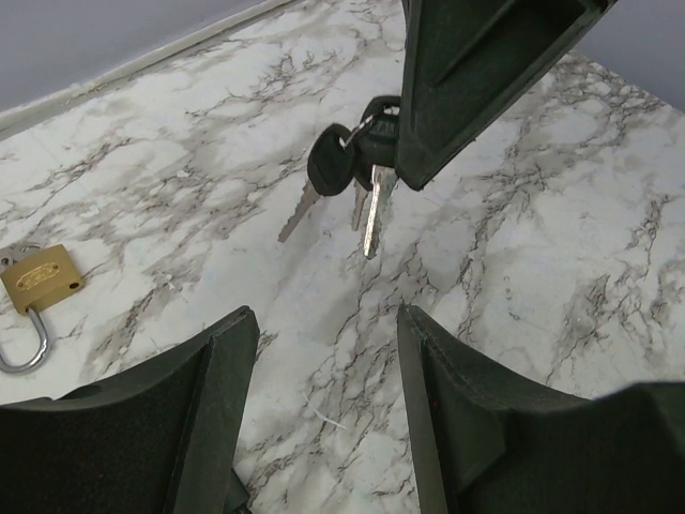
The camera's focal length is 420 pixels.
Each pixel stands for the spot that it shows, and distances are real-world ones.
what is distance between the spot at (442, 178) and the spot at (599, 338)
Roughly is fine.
20 cm
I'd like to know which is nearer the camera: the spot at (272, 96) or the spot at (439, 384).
the spot at (439, 384)
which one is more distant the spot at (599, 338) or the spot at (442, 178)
the spot at (442, 178)
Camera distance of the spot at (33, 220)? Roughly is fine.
36 cm
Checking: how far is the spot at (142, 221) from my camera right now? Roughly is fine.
37 cm
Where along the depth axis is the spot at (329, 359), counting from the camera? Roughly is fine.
32 cm
